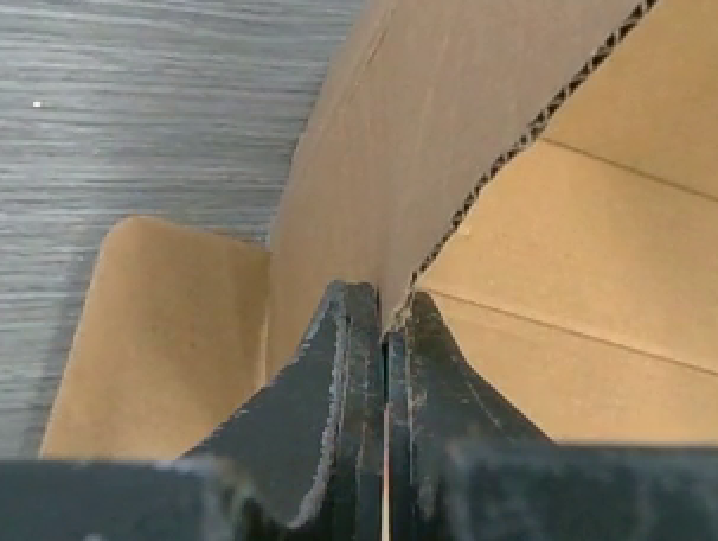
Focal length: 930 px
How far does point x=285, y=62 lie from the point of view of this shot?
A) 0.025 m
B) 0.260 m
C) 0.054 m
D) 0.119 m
B
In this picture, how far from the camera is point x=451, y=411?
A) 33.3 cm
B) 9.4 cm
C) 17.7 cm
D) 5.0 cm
B
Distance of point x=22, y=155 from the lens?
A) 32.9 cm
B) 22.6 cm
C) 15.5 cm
B
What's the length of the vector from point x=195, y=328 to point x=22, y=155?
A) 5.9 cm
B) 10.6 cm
A
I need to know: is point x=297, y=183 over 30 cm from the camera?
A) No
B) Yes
A
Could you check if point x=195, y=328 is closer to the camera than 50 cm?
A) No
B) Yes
B
